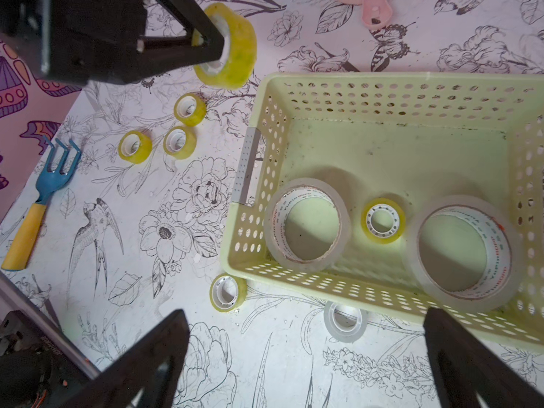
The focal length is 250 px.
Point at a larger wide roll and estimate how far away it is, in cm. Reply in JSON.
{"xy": [493, 291], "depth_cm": 22.0}
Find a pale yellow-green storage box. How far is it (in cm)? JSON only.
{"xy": [422, 136], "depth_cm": 31.1}
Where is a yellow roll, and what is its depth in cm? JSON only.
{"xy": [136, 144], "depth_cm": 42.1}
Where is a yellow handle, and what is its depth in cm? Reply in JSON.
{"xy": [24, 242], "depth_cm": 40.3}
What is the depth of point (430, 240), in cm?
28.0
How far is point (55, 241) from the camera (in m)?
0.408
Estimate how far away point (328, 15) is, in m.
0.393
